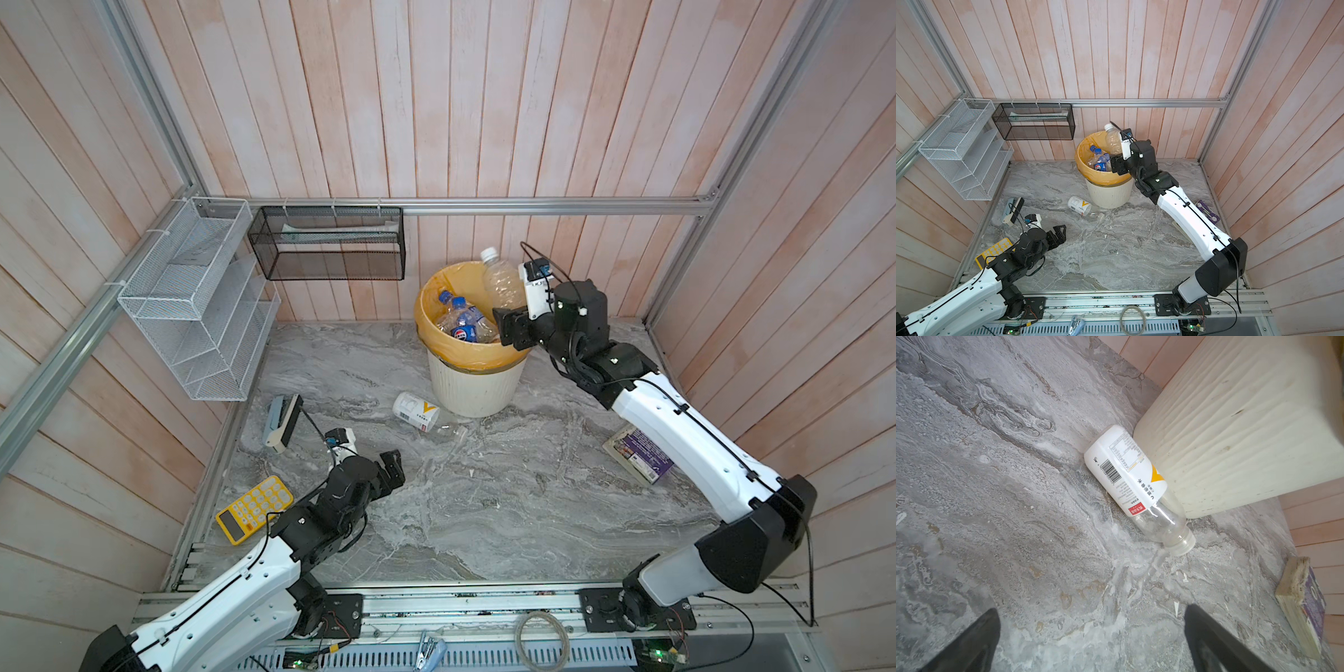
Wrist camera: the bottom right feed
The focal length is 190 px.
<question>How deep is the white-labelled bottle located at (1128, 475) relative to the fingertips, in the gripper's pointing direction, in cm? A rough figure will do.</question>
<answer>15 centimetres</answer>
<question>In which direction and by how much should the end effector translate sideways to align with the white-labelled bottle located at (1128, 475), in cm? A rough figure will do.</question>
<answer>4 centimetres right</answer>
